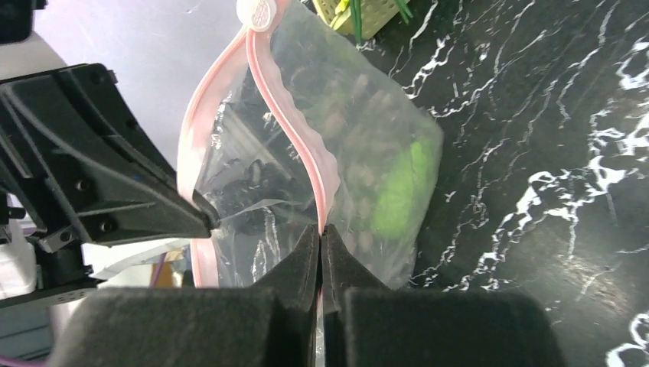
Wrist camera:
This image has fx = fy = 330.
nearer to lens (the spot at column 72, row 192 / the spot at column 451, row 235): spot at column 72, row 192
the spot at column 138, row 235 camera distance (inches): 8.0
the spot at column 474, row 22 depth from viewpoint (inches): 14.8
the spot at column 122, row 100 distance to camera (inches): 8.0
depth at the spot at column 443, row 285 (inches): 16.4
